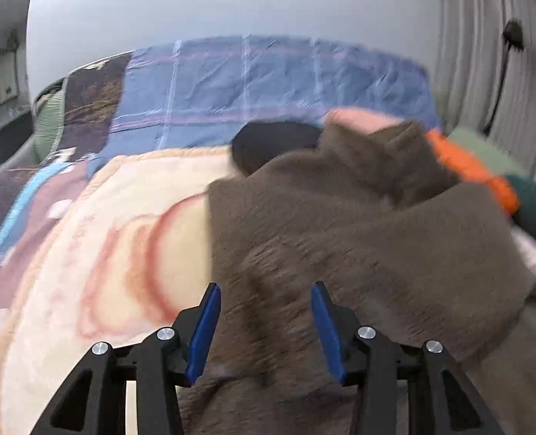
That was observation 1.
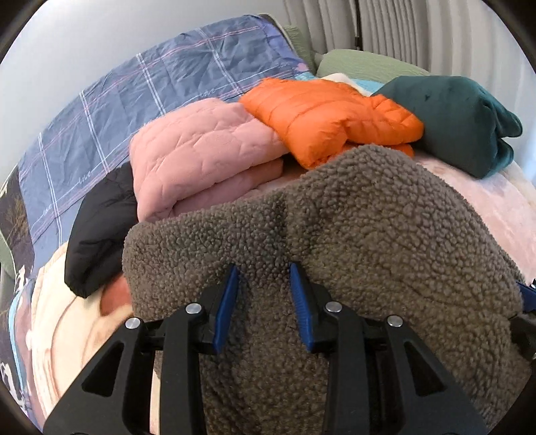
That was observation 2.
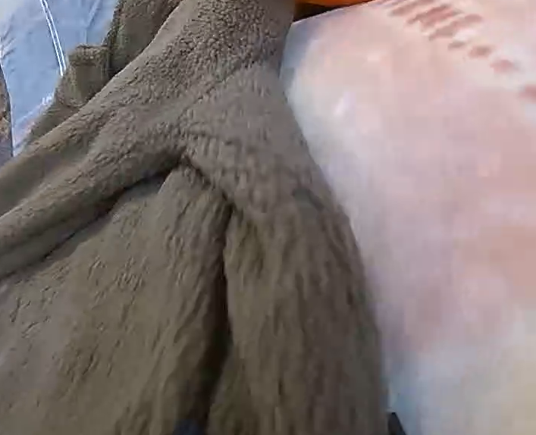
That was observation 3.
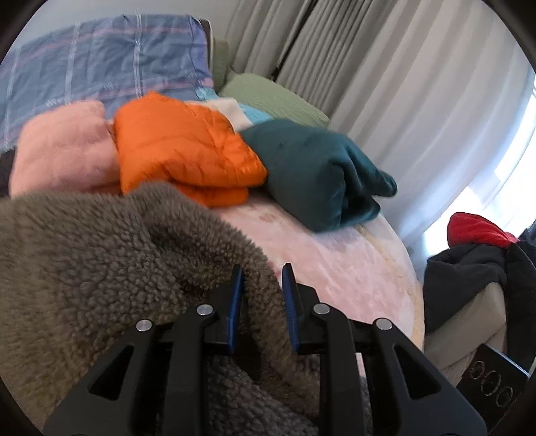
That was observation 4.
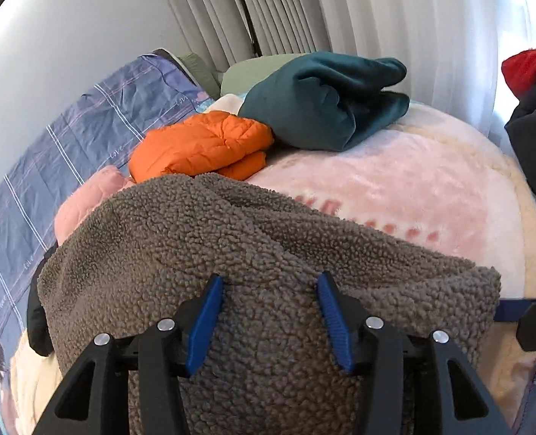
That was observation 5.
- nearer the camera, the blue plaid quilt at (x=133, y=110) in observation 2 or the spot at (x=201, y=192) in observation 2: The spot at (x=201, y=192) in observation 2
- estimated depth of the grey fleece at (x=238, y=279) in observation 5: 12 centimeters
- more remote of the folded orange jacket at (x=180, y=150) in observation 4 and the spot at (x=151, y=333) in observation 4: The folded orange jacket at (x=180, y=150) in observation 4
